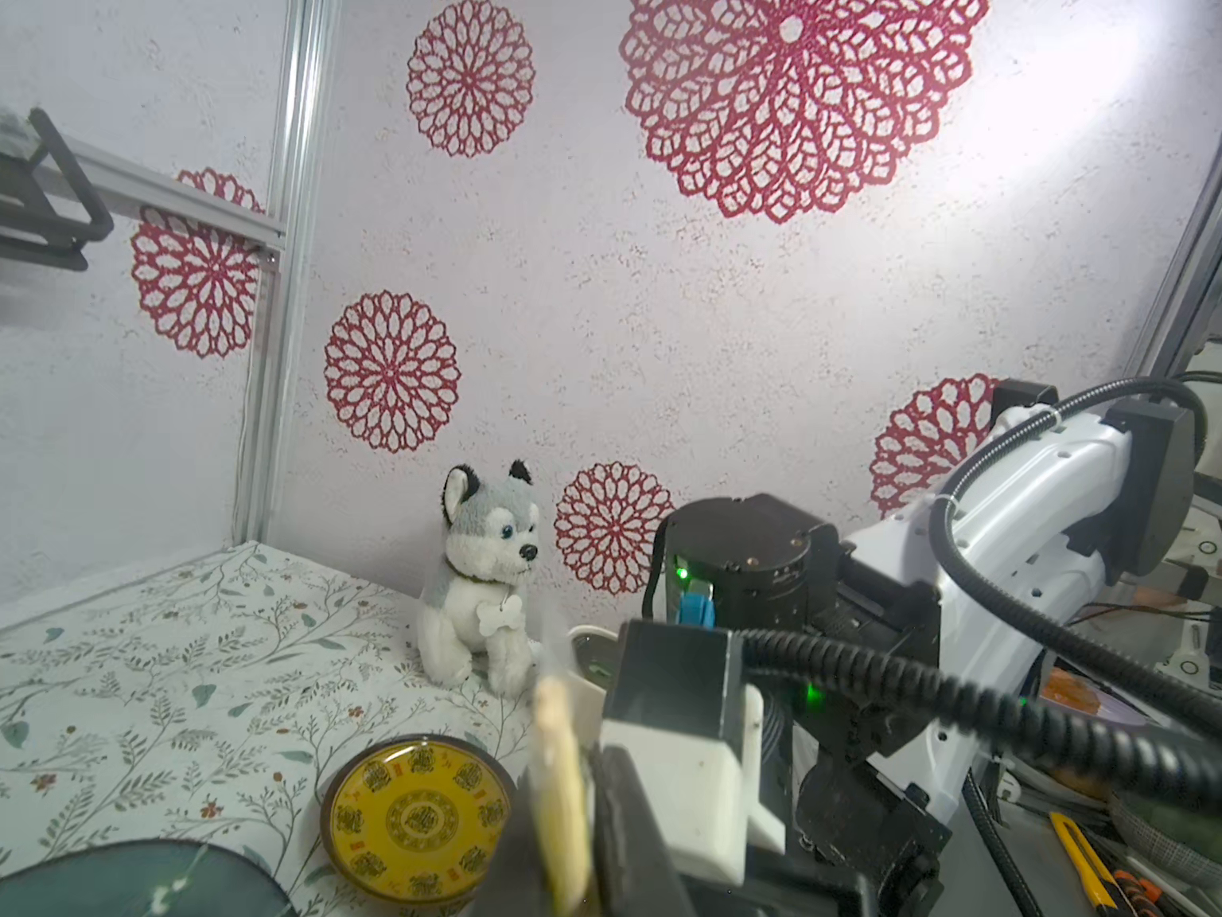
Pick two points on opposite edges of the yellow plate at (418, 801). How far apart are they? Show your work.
True size ≈ 13.3 cm
Opposite edges: (379, 897), (445, 736)
Apparent size = √((445 - 379)² + (897 - 736)²) = 174 px
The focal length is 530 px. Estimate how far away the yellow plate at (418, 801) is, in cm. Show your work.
Distance from the camera = focal length · true size / apparent size = 530 · 13.3 / 174 = 40.5 cm
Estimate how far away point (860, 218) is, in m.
0.60
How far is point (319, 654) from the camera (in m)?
0.57
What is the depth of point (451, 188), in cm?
70.0
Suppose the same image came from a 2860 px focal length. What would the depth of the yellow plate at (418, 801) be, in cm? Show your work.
Distance from the camera = focal length · true size / apparent size = 2860 · 13.3 / 174 = 218.6 cm
